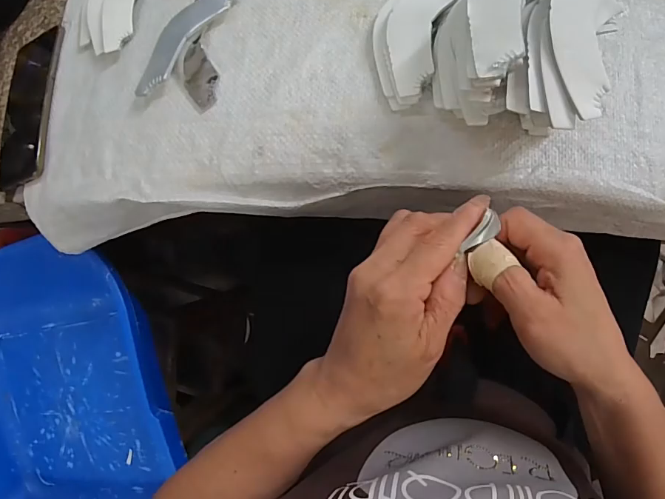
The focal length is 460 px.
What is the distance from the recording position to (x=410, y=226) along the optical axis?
248 millimetres

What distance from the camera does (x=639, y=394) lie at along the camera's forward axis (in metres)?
0.20

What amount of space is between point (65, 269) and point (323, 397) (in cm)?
57.6

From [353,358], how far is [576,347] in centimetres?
11.4

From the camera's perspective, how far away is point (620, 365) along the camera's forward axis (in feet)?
0.64

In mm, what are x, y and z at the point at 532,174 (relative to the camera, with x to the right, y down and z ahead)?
(136, -54, 291)

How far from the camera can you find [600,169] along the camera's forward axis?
28.3 cm

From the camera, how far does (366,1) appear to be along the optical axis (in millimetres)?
324

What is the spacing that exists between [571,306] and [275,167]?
0.724 ft

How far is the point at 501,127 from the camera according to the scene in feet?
0.98

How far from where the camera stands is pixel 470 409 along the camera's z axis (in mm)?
346

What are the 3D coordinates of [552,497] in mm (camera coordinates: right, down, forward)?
(116, 137, 201)

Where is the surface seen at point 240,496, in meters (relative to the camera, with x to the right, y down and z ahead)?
(-0.061, 0.145, 0.241)

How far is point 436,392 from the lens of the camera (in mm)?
358

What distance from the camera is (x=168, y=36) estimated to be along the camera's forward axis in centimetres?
34.1

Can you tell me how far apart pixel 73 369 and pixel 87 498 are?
24.3 centimetres
